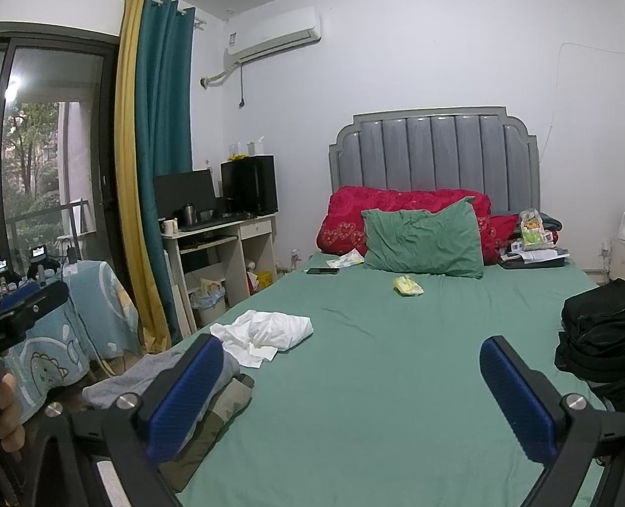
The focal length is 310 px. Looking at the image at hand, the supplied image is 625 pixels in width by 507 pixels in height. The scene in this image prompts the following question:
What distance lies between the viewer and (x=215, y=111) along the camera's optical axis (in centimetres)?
238.6

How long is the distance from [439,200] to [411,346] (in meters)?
1.060

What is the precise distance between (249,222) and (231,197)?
0.347 meters

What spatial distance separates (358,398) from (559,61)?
241.7cm

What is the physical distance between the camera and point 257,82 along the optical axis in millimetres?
2249

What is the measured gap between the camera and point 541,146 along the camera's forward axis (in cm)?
150.2

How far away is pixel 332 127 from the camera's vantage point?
6.822ft

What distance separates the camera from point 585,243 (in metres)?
1.506

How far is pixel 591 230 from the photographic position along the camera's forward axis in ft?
4.792

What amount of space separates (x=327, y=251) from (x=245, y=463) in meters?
1.399

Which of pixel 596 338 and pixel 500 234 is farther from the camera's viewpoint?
pixel 500 234

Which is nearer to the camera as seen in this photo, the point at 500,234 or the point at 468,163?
the point at 500,234

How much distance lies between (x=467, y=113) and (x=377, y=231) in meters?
1.040

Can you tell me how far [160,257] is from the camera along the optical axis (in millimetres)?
1592

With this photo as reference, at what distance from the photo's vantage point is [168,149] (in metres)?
1.922

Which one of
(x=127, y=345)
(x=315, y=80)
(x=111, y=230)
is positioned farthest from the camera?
(x=315, y=80)

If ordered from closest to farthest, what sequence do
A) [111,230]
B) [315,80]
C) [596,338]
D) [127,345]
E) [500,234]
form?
[596,338] < [127,345] < [500,234] < [111,230] < [315,80]

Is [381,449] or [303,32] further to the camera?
[303,32]

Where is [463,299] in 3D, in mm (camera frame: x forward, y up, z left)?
(982, -172, -539)

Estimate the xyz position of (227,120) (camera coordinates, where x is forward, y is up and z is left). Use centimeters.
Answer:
(244.6, 117.4, 79.2)

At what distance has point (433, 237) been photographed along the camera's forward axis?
128.3cm

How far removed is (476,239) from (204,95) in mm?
2385

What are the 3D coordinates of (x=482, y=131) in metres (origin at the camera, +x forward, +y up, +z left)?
(1.607, 0.794, -1.078)
